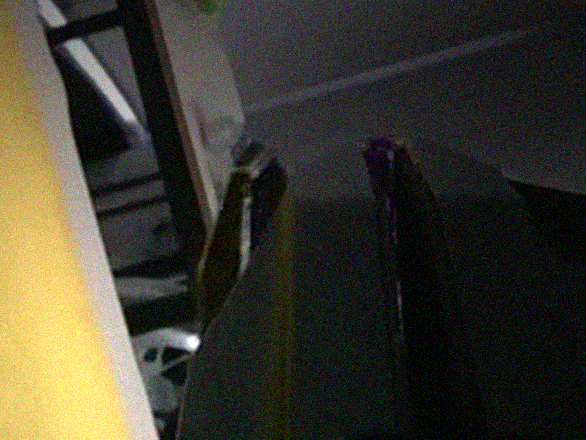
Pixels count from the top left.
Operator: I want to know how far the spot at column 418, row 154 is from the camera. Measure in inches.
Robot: 3.5 inches
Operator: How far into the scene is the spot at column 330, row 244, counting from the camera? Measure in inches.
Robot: 2.9 inches
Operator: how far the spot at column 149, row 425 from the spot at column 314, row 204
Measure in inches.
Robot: 25.4 inches
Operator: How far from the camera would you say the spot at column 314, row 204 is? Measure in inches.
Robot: 3.1 inches
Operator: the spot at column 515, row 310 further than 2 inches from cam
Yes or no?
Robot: yes
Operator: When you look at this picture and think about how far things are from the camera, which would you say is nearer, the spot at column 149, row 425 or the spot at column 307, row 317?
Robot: the spot at column 307, row 317
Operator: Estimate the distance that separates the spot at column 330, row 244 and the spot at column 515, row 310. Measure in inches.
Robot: 0.6 inches
